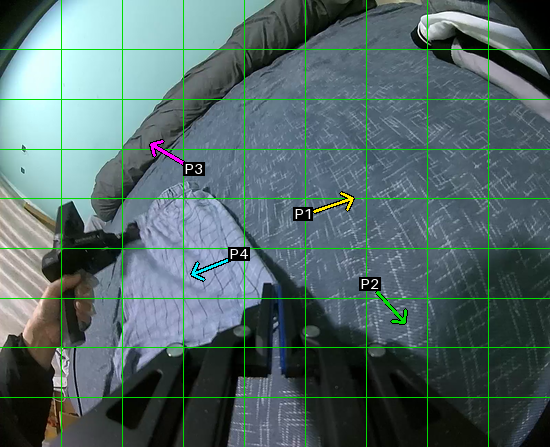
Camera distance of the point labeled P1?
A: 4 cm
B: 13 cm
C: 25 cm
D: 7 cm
B: 13 cm

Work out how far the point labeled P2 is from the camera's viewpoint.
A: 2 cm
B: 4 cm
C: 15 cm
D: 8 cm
D: 8 cm

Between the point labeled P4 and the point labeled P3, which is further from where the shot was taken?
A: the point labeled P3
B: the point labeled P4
A: the point labeled P3

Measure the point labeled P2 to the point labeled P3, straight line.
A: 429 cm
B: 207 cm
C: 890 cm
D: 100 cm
D: 100 cm

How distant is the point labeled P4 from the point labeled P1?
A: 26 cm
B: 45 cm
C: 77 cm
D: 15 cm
D: 15 cm

